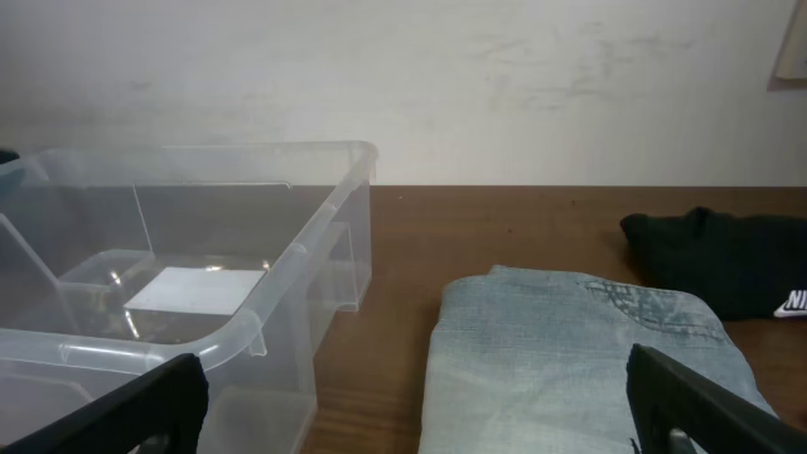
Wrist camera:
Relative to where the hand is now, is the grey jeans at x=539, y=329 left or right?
Right
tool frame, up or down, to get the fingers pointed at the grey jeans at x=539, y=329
Down
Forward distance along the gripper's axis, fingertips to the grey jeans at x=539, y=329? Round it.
15cm
